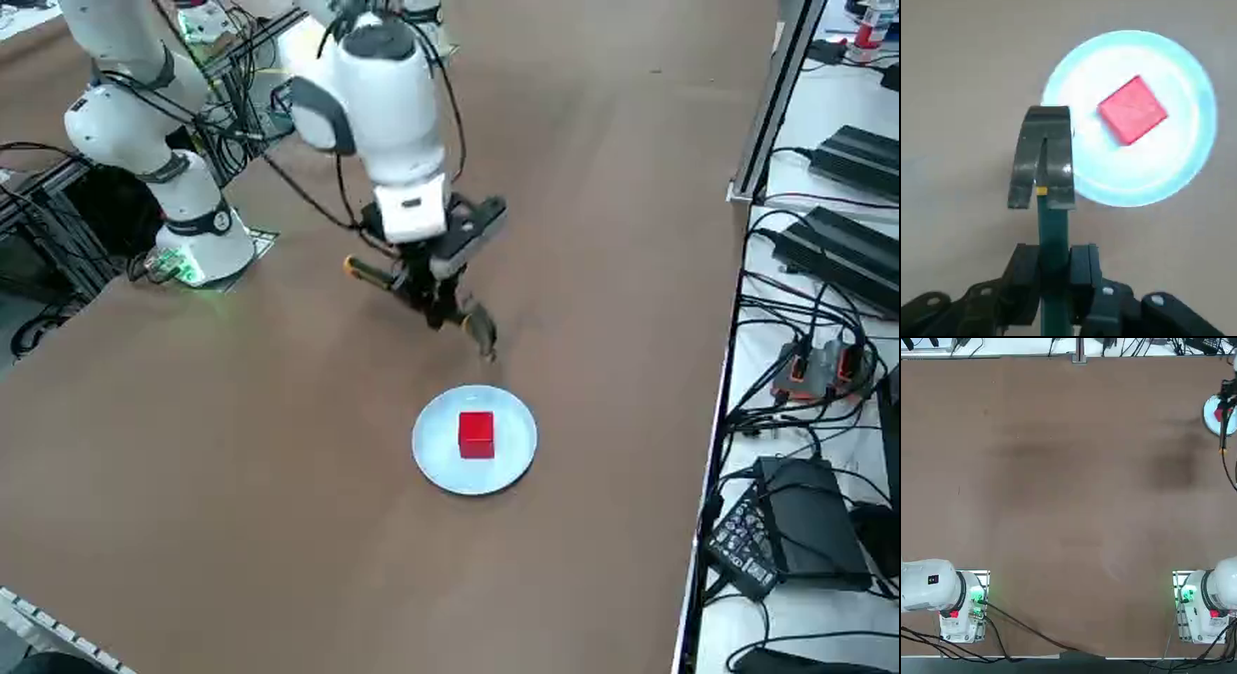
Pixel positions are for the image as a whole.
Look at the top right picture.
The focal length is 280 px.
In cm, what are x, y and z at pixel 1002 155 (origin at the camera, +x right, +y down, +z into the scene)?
(-7.5, -1.4, 32.5)

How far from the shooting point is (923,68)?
12.62 inches

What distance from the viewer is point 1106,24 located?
311mm

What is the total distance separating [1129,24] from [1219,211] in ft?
0.768

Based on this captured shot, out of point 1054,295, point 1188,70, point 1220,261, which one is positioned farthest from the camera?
point 1220,261

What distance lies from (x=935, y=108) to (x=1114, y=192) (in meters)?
0.223

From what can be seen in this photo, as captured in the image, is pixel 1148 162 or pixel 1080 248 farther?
pixel 1148 162

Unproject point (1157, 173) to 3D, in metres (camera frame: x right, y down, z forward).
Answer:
(0.099, 0.006, 0.315)

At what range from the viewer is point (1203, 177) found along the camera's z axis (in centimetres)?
31.9

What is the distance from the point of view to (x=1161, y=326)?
0.090 meters

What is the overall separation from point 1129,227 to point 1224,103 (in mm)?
176

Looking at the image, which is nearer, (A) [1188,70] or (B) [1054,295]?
(B) [1054,295]

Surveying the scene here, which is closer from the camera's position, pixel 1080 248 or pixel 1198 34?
pixel 1080 248

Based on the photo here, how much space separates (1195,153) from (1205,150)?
11 mm

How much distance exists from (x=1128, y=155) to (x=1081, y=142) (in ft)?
0.179

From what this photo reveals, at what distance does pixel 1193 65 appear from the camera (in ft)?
0.974

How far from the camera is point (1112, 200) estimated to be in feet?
1.016

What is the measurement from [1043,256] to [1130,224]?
0.720 ft

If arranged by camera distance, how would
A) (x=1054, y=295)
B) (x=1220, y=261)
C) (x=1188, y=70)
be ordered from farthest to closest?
(x=1220, y=261), (x=1188, y=70), (x=1054, y=295)

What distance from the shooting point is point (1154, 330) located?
0.093 meters

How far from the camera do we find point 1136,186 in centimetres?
31.5

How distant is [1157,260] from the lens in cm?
32.7

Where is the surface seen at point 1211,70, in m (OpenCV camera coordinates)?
(0.158, -0.108, 0.311)
